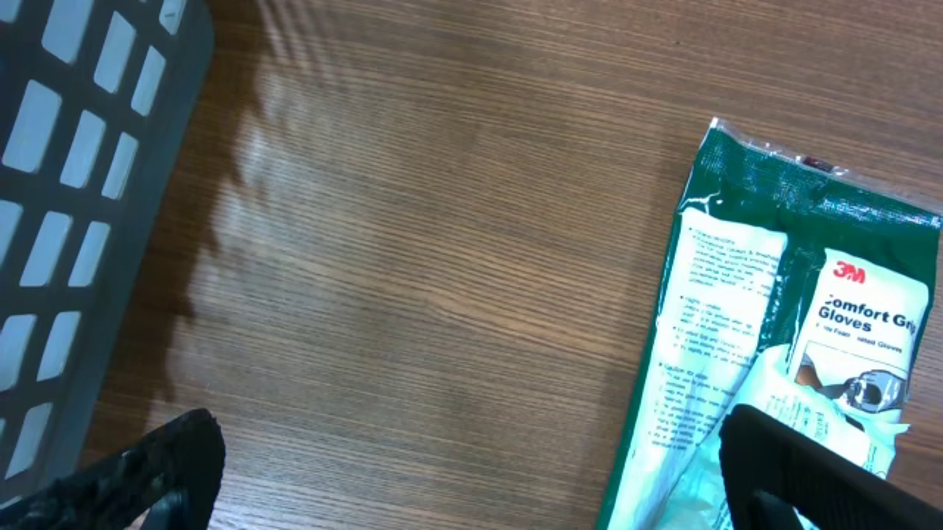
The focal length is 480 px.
> Suppose the image were accidentally flipped left-to-right. On which side of centre would the green glove package then be, right or left?
Left
> I want a half-size crop that includes the green glove package. Which half do I discard, left or right?
Left
> Which way should the grey plastic basket located at (103, 58) slide to get closer to the centre of the photo, left or right?
Right
